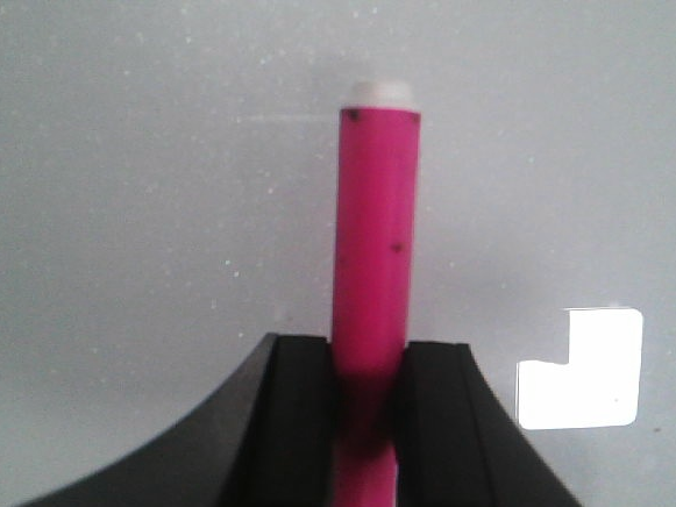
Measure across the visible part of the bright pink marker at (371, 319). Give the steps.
Actual span: about 1.4 cm
Edges: (333, 318), (405, 321)
Span in pixels = sqrt((405 - 333)^2 + (321 - 318)^2) = 72 px
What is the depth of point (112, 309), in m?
0.123
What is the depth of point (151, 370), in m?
0.126
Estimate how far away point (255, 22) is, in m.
0.114
